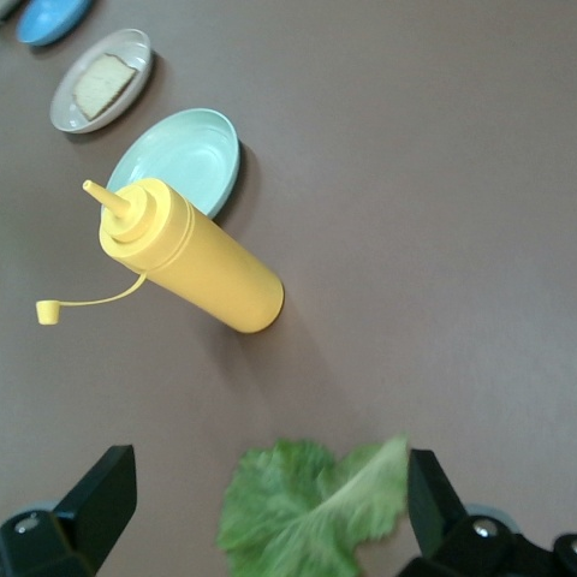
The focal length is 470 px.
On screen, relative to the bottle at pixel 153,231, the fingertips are lower.
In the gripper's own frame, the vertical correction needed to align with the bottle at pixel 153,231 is 8 centimetres up.
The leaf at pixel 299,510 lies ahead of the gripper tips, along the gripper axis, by 16 centimetres.
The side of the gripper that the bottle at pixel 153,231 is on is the left.
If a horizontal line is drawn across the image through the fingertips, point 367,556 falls below it.
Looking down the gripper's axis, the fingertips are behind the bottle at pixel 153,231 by 14 centimetres.
